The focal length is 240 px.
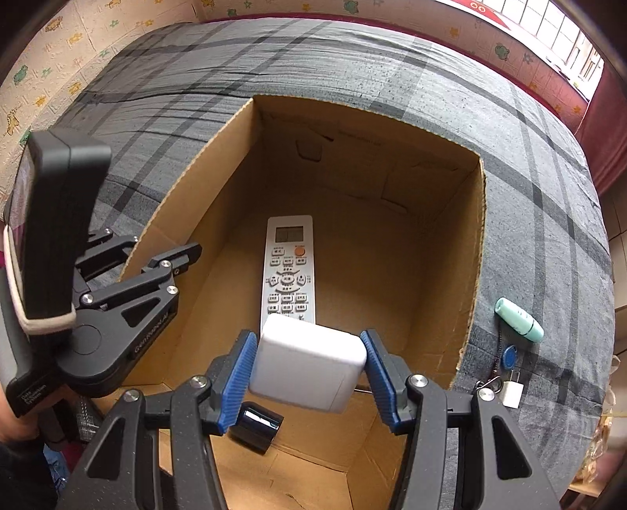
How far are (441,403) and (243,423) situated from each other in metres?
0.162

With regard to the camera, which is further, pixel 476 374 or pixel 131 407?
pixel 476 374

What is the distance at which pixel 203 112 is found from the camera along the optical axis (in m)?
0.337

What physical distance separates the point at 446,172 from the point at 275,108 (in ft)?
0.548

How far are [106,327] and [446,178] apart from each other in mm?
266

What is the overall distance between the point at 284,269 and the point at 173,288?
4.20 inches

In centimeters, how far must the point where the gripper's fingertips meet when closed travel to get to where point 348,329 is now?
9.7

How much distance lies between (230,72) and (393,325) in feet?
1.937

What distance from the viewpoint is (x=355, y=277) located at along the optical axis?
23.3 cm

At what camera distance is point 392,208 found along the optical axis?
0.822ft

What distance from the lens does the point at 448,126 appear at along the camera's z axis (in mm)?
302

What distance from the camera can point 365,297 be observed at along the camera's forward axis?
22.7cm

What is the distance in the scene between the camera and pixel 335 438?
18.6 centimetres

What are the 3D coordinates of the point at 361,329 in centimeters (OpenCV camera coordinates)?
(4.9, 5.3, 21.8)

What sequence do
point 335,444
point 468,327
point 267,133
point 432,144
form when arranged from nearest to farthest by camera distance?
point 468,327, point 432,144, point 335,444, point 267,133

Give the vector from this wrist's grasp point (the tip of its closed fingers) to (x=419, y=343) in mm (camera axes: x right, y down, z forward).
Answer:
(88, 21, 46)

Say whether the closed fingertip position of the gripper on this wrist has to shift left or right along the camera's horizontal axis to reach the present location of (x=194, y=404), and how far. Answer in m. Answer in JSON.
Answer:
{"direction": "left", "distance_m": 0.037}

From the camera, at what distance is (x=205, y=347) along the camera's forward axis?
0.711 feet

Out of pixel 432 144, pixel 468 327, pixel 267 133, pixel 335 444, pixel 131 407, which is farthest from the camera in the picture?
pixel 267 133

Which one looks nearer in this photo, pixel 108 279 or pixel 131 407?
pixel 131 407

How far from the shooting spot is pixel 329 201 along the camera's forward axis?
0.260m

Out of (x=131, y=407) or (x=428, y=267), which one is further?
(x=428, y=267)

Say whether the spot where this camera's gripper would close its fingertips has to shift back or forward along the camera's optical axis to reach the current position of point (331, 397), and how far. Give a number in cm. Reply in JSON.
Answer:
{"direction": "back", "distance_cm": 3.2}

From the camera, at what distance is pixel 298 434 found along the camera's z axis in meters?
0.188

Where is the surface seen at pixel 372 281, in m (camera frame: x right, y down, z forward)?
(0.062, 0.008, 0.231)

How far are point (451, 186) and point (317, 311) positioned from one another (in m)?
0.174

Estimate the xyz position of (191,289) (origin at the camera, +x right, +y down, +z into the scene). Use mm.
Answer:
(-115, 17, 218)
